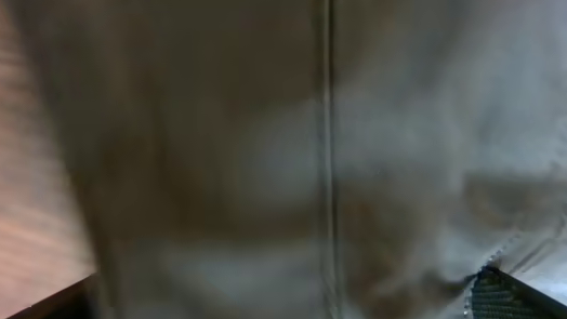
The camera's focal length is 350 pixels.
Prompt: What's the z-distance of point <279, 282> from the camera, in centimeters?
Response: 10.9 cm

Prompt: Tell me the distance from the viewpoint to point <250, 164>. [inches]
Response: 3.6 in

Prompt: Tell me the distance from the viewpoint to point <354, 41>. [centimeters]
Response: 7.9 cm

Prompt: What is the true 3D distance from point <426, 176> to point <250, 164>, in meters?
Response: 0.047 m

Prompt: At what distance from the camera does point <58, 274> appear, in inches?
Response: 4.3 in

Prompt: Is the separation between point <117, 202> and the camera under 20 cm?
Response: yep

